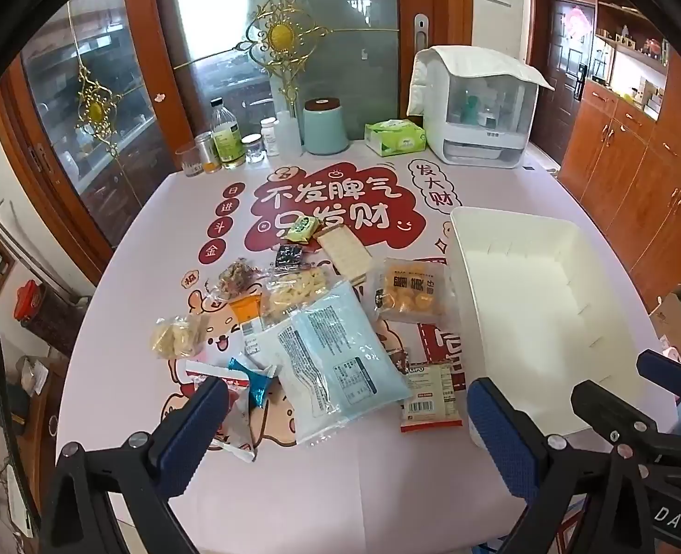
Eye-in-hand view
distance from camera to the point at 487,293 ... 36cm.
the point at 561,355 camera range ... 29cm.
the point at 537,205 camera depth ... 49cm.
